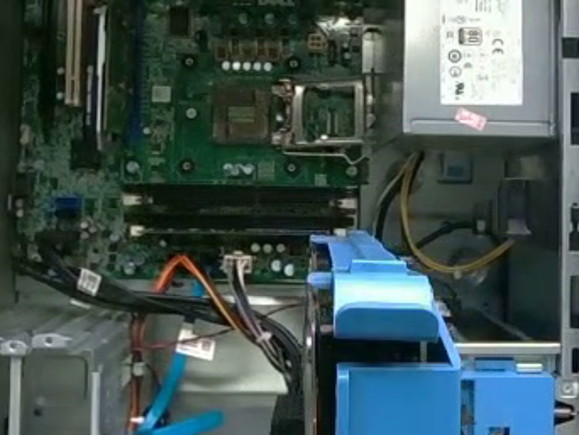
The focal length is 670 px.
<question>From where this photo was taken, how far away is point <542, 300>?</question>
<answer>around 374 mm</answer>
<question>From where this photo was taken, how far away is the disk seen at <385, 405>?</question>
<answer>around 112 mm</answer>
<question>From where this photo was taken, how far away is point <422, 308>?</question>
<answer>around 111 mm</answer>
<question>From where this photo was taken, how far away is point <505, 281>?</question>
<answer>around 478 mm</answer>
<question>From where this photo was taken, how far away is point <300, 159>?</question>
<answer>around 481 mm</answer>
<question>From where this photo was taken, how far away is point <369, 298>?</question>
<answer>around 115 mm</answer>
